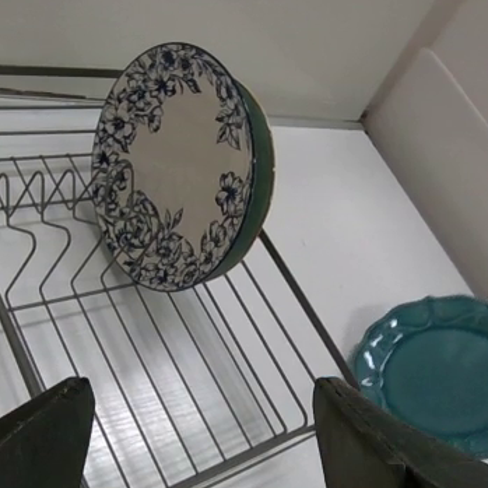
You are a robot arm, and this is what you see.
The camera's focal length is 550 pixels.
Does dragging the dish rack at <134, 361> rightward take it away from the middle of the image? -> no
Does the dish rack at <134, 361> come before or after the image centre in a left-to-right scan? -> before
